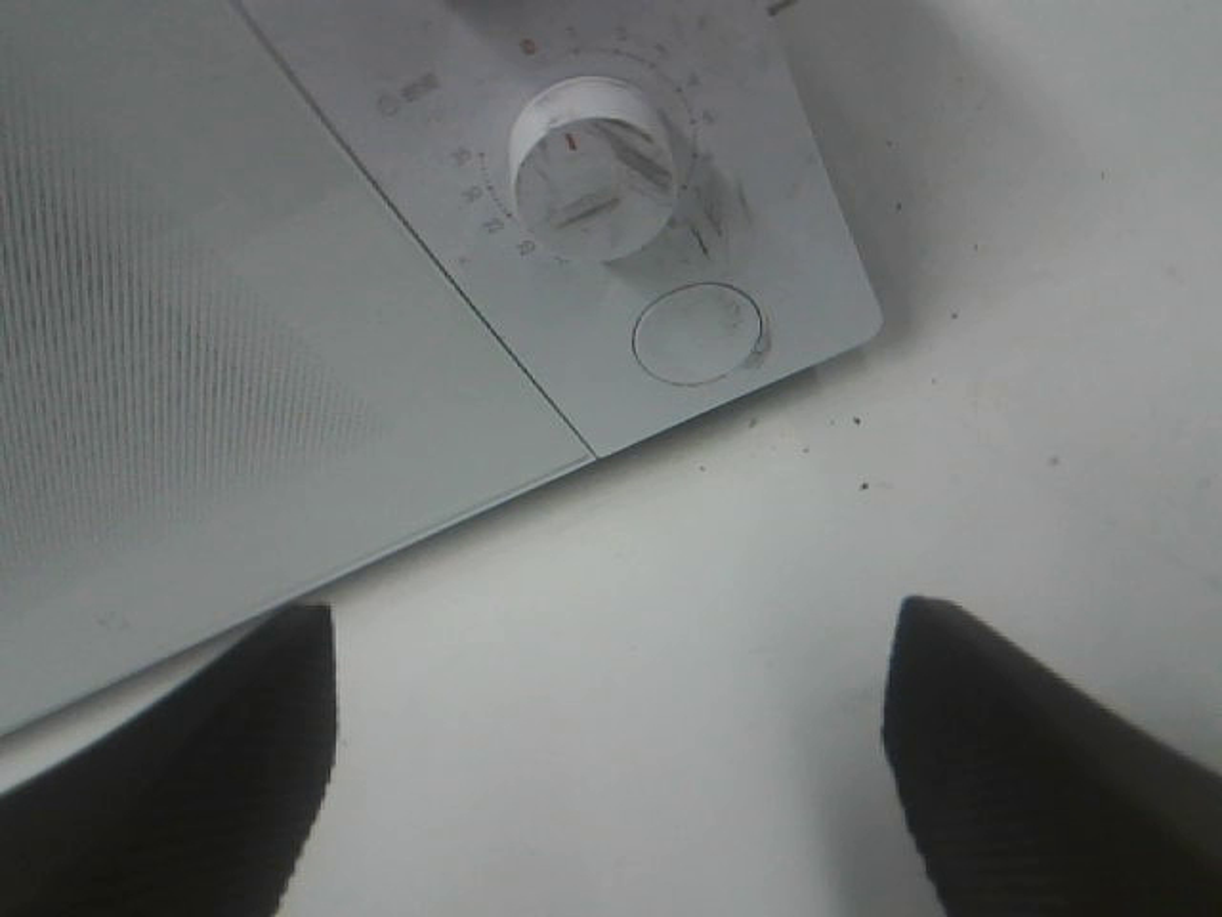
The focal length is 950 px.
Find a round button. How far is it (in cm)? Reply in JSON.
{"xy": [697, 333], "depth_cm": 25.9}
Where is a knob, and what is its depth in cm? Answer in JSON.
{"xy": [592, 161], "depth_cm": 20.2}
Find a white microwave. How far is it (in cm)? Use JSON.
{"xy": [358, 266], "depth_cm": 23.3}
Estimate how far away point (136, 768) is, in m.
0.08
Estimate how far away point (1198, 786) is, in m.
0.08
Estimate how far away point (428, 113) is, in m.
0.21
